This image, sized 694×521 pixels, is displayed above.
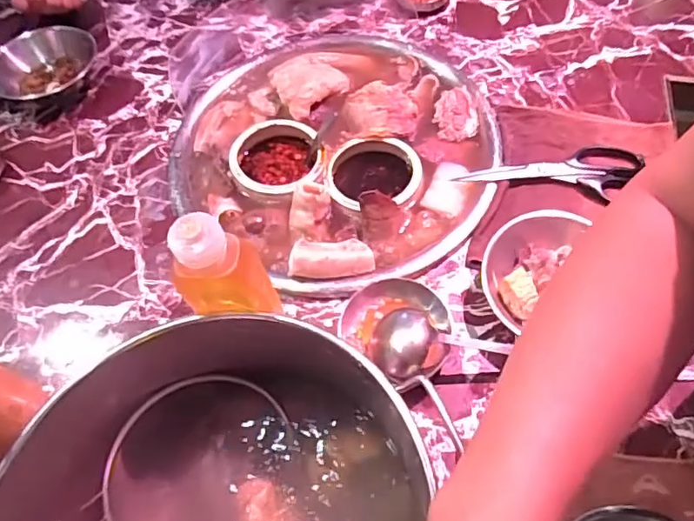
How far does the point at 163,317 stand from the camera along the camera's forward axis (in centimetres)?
62.4

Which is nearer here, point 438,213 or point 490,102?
point 438,213

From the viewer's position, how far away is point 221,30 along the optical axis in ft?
2.78

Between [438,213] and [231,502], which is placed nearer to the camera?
[231,502]

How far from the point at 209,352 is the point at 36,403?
17.7 centimetres

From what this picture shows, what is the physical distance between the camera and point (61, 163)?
0.74m

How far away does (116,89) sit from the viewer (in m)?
0.81

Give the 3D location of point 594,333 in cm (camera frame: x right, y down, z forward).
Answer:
(14.1, 4.1, 29.4)

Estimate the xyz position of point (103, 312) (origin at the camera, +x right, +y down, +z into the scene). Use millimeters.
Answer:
(-274, 57, 630)

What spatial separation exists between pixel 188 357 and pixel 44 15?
0.61 metres

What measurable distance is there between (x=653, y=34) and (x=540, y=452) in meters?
0.81

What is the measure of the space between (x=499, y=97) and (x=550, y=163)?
15.1 centimetres

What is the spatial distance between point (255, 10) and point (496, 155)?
1.568 ft

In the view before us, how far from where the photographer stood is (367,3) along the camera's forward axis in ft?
2.86

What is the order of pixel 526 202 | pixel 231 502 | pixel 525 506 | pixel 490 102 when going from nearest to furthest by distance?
pixel 525 506 < pixel 231 502 < pixel 526 202 < pixel 490 102

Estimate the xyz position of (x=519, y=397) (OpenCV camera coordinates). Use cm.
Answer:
(9.7, 7.5, 29.4)

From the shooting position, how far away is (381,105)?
715 mm

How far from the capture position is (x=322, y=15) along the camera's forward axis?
85.3 centimetres

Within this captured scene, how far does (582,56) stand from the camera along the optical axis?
31.00 inches

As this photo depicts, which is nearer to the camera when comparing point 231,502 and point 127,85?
point 231,502

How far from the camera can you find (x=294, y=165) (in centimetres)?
73.3

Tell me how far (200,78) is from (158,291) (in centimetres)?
34.6

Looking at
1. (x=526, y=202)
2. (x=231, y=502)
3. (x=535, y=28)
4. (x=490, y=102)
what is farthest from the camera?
(x=535, y=28)
